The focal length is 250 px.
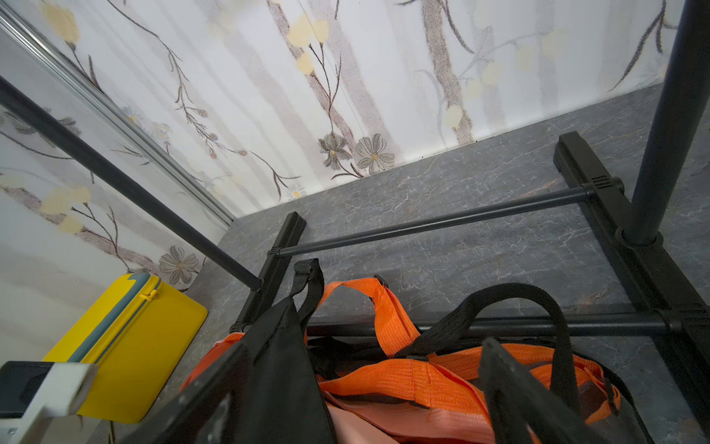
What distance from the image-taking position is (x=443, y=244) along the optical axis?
40.9 cm

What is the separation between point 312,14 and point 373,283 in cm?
47.9

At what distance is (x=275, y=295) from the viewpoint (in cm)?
52.6

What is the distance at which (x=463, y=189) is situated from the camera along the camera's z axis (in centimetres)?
46.7

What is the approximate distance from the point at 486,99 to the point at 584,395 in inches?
19.14

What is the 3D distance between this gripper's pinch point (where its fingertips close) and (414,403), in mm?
227

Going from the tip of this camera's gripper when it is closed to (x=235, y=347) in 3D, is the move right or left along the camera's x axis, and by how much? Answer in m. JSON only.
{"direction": "left", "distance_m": 0.044}

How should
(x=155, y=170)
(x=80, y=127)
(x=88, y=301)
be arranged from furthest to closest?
(x=155, y=170), (x=80, y=127), (x=88, y=301)

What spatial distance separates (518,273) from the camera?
32.2 centimetres

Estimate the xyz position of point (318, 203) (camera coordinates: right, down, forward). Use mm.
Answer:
(-114, -32, 692)

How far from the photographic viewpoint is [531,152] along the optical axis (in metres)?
0.447

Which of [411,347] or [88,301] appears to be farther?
[88,301]

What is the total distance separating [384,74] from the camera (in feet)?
1.725

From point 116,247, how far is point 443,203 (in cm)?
82.6

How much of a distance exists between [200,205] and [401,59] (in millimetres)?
774

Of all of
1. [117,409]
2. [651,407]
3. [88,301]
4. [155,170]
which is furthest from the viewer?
[155,170]

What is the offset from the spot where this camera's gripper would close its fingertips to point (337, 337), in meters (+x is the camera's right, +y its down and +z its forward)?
(-0.034, 0.119, 0.276)

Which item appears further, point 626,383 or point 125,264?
point 125,264

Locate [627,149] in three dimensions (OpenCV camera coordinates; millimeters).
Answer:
(392, -89, 365)

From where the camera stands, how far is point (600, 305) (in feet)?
0.863

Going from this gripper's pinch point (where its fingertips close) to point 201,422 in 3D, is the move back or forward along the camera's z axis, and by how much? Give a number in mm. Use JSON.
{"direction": "back", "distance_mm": 26}

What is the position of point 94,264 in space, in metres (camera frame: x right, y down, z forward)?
(-0.653, 0.112, 0.612)

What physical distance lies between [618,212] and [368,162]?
0.492 metres

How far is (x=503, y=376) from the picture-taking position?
7.8 centimetres

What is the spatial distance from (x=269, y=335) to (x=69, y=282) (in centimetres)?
63.9

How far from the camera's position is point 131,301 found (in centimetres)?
46.7

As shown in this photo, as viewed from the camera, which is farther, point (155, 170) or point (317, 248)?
point (155, 170)
